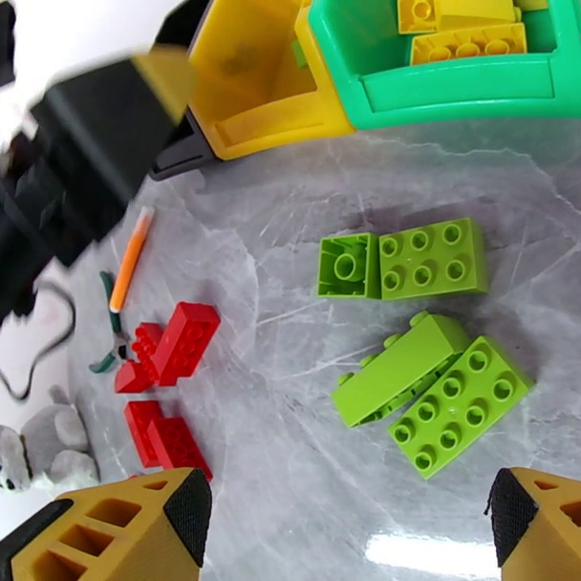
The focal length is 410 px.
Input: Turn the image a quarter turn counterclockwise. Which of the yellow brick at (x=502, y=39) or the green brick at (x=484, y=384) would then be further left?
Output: The yellow brick
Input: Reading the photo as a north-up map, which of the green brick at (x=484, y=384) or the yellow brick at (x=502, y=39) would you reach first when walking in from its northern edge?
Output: The yellow brick
